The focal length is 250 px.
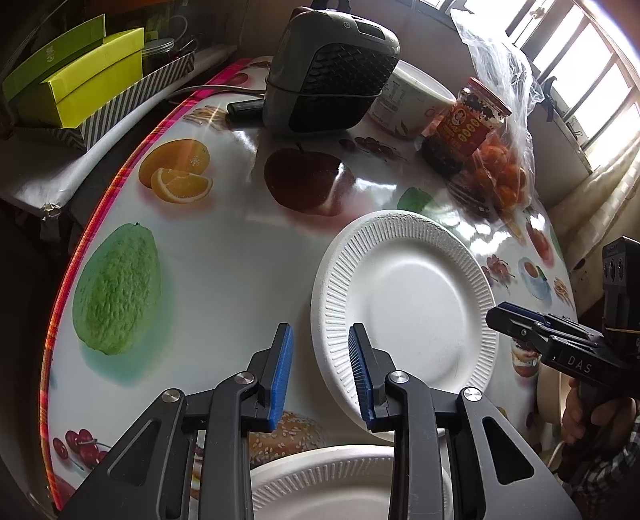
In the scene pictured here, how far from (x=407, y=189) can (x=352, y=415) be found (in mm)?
216

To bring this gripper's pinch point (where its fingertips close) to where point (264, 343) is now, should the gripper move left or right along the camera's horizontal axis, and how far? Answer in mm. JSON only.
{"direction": "left", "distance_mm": 32}

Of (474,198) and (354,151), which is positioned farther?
(474,198)

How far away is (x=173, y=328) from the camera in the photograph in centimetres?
12.6

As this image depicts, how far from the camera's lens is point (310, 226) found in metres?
0.182

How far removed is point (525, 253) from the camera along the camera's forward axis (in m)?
0.286

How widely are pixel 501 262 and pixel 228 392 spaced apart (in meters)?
0.318

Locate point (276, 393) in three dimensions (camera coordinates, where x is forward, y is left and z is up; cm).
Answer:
(7.4, 1.4, -4.2)

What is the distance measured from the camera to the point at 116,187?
146 millimetres

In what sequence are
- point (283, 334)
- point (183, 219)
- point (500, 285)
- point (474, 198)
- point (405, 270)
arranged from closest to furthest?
point (283, 334) < point (183, 219) < point (405, 270) < point (500, 285) < point (474, 198)

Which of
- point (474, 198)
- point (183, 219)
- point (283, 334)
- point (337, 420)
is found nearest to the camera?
point (283, 334)

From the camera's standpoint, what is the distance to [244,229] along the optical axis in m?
0.165

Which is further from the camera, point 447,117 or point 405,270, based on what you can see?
point 447,117

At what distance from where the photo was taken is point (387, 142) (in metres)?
0.269

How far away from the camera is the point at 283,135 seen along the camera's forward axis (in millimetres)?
207

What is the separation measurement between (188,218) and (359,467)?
0.195 meters

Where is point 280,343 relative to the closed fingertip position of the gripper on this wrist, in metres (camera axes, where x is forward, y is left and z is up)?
(-0.028, 0.016, 0.003)

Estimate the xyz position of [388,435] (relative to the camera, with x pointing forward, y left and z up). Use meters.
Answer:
(0.121, -0.043, -0.102)

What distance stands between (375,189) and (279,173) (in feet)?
0.300

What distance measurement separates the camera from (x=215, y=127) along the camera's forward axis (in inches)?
7.83

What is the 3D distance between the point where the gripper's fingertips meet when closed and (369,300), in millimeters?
48

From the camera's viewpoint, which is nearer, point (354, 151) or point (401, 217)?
point (401, 217)

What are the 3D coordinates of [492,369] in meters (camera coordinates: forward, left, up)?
(0.159, -0.149, -0.086)

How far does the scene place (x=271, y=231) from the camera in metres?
0.171

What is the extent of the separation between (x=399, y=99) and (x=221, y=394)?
327mm

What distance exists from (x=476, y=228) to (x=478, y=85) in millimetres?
175

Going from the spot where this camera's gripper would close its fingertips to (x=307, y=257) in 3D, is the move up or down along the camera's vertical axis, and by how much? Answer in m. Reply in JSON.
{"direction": "up", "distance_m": 0.043}
